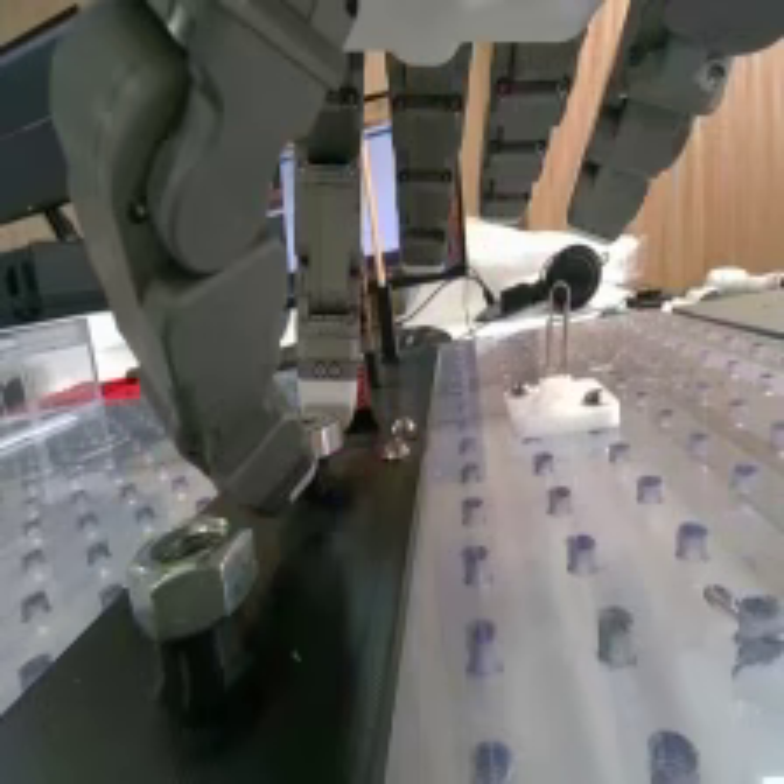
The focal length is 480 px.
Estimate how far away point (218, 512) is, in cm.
14.4
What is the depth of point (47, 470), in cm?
25.7
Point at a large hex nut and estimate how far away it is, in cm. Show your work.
Pixel: (194, 575)
Endpoints: (172, 534), (216, 622)
Span in pixels = √((216 − 172)² + (622 − 534)²) = 98 px
True span ≈ 1.7 cm
Depth = focal length × true span ÷ span in pixels = 480 × 1.7 ÷ 98 = 8.3 cm
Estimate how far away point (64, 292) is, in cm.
112.4
